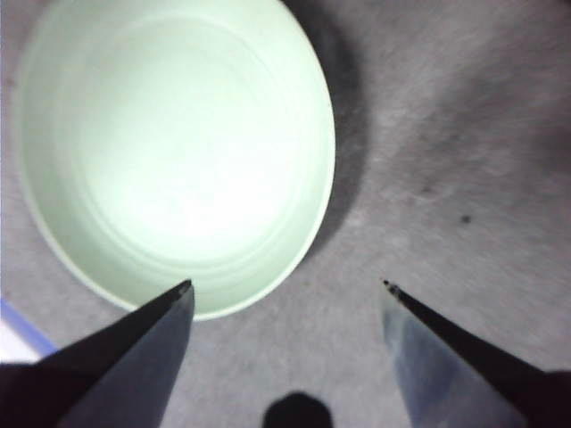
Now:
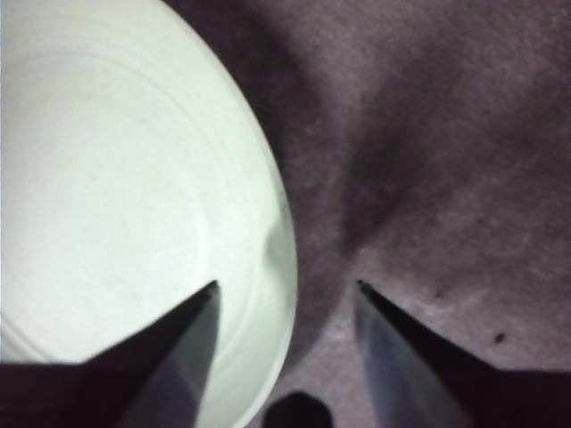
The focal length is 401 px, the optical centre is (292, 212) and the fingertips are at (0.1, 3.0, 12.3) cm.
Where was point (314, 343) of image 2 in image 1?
[337, 229]
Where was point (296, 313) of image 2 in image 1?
[326, 208]
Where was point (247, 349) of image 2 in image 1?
[284, 239]
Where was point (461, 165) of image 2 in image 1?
[443, 98]
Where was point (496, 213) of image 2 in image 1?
[465, 131]
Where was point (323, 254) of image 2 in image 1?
[348, 163]
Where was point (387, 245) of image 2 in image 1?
[393, 155]
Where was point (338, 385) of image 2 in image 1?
[352, 261]
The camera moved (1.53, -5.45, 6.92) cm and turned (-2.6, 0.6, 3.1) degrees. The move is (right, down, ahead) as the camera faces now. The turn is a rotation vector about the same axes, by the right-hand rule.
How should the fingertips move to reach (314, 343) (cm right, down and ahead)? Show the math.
Same point in image 1: (337, 229)
Lens distortion: small
Without the rotation = (337, 229) rotated by (2.6, -0.6, -3.1) degrees = (333, 208)
Shift in y = 208 - 343 = -135 px
Pixels from centre = 208 - 212 = -4 px
Depth = (focal length * move down - pixels from centre * move ahead) / shift = (401 * (-5.45) - (-4) * 6.92) / (-135) = (-2185.45 - (-27.68)) / (-135) = -2157.77 / (-135) = 16.0 cm
Right of the camera = (x - centre x) * depth / focal length = (314 - 292) * 16.0 / 401 = 0.9 cm
Down from the camera = (y - centre y) * depth / focal length = (343 - 212) * 16.0 / 401 = 5.2 cm
Offset = (right, down, depth) - fingertips = (0.9, 5.2, 16.0) - (0.1, 3.0, 12.3) = (0.8, 2.2, 3.7) cm
Between the fingers? no
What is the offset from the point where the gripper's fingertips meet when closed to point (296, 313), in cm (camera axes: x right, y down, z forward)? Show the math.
Same point in image 1: (326, 208)
Lens distortion: small
Without the rotation = (326, 208) rotated by (2.6, -0.6, -3.1) degrees = (321, 188)
Shift in y = 188 - 313 = -125 px
Pixels from centre = 188 - 212 = -24 px
Depth = (focal length * move down - pixels from centre * move ahead) / shift = (401 * (-5.45) - (-24) * 6.92) / (-125) = (-2185.45 - (-166.08)) / (-125) = -2019.37 / (-125) = 16.2 cm
Right of the camera = (x - centre x) * depth / focal length = (296 - 292) * 16.2 / 401 = 0.2 cm
Down from the camera = (y - centre y) * depth / focal length = (313 - 212) * 16.2 / 401 = 4.1 cm
Offset = (right, down, depth) - fingertips = (0.2, 4.1, 16.2) - (0.1, 3.0, 12.3) = (0.1, 1.1, 3.9) cm
Between the fingers? no
